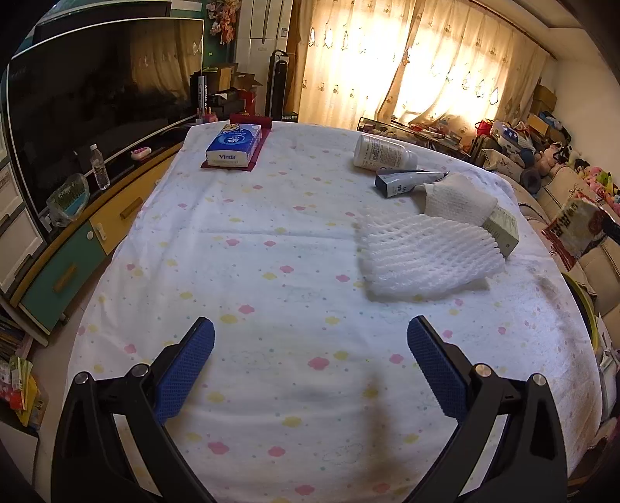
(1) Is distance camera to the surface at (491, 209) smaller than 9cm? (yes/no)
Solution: no
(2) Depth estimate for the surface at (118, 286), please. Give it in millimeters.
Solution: That's 134mm.
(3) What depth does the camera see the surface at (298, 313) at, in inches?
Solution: That's 5.7in.
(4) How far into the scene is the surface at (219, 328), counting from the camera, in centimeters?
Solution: That's 13.0cm.
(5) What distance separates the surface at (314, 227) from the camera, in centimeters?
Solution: Maybe 20.3cm.
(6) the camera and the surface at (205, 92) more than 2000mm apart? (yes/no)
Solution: no
